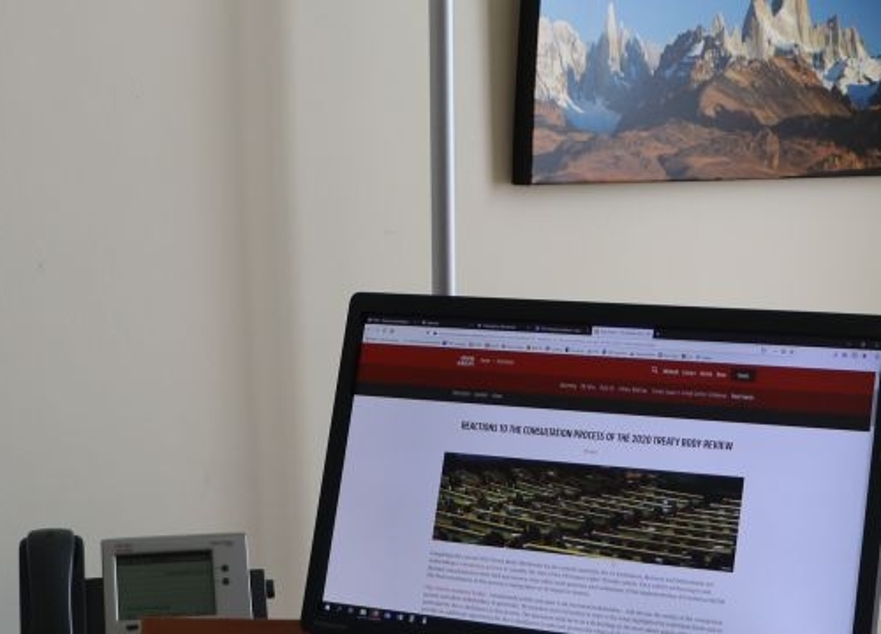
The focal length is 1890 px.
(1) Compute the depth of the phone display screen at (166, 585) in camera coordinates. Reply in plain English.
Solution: Looks like 1.99 metres.
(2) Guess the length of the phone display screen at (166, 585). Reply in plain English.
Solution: Roughly 0.10 metres.
